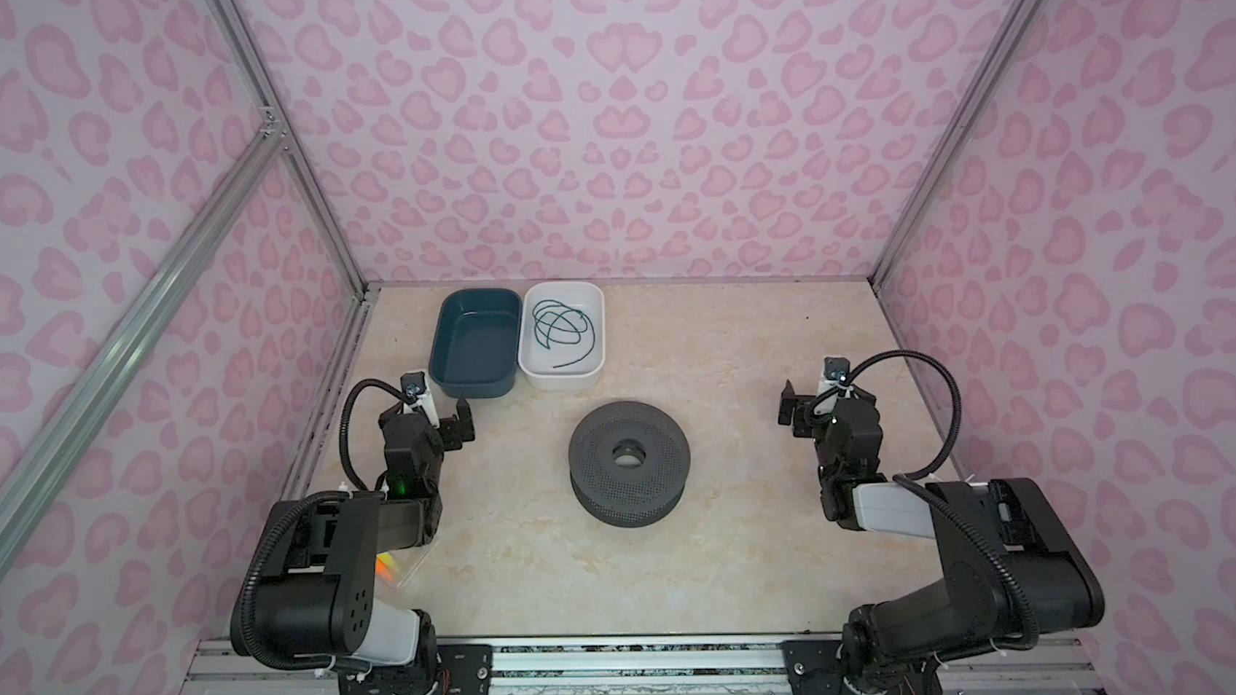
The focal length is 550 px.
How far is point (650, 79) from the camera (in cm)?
92.9
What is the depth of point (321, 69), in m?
0.90
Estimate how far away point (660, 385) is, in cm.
105.7
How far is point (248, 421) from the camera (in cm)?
90.3
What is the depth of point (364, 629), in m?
0.47
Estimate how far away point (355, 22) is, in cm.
85.0
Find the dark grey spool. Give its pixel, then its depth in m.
(629, 460), 0.948 m
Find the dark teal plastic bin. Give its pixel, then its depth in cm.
(479, 336), 114.1 cm
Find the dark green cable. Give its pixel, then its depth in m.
(554, 320), 1.150 m
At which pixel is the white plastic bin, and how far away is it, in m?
(561, 330), 1.095 m
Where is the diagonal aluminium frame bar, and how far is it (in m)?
(47, 459), 0.532 m
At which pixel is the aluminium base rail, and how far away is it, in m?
(205, 675), 0.769 m
